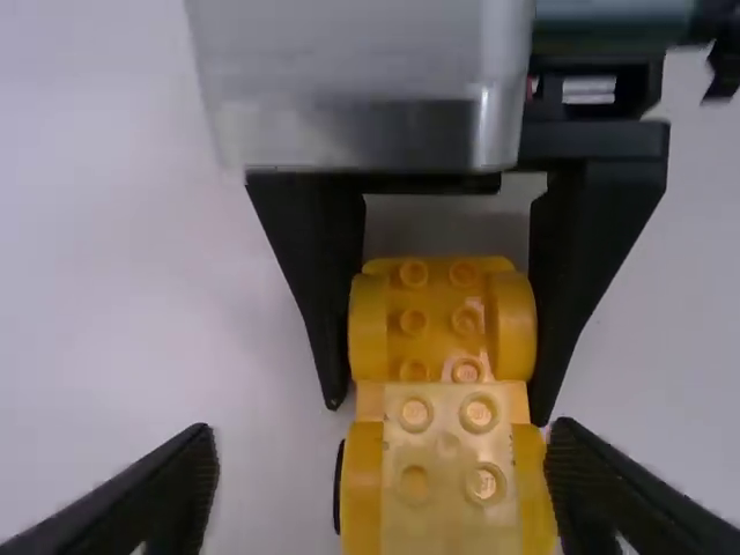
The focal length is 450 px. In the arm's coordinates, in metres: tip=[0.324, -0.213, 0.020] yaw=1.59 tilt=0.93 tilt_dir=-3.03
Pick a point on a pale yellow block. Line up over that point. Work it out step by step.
Pale yellow block: at (446, 457)
Spot straight below the gripper: (391, 455)
Error right in the picture ≈ 0.014 m
Error up in the picture ≈ 0.000 m
Picture right, in the arm's axes = (cos(yaw), sin(yaw)) = (cos(1.59), sin(1.59)) = (-0.019, 1.000)
Picture up, in the arm's axes = (-sin(yaw), cos(yaw)) = (-1.000, -0.019)
Move = error right × picture right + error up × picture up = 0.014 × (-0.019, 1.000) + 0.000 × (-1.000, -0.019) = (0.000, 0.014) m
Goal = tip + move = (0.324, -0.213) + (0.000, 0.014) = (0.324, -0.199) m
Length of the move = √(0.000² + 0.014²) = 0.014 m
Lined up to begin with (within 0.02 m)? 0.014 < 0.02, so yes
